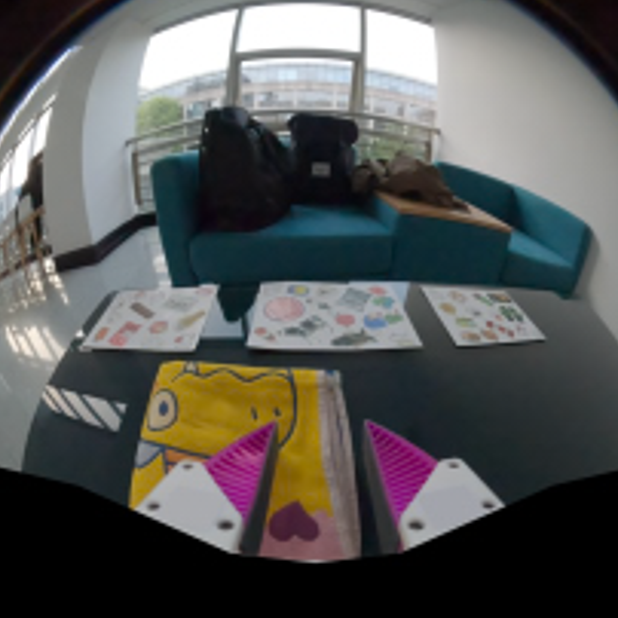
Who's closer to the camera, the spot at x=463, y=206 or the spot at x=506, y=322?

the spot at x=506, y=322

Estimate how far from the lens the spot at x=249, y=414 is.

0.202 m

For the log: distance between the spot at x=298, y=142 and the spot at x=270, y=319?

0.943 m

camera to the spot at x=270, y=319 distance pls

0.346 m

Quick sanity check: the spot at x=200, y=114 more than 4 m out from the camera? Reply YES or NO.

NO

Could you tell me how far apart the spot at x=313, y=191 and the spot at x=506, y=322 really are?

0.889 m

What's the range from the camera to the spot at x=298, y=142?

0.963 m

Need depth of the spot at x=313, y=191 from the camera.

1.017 m

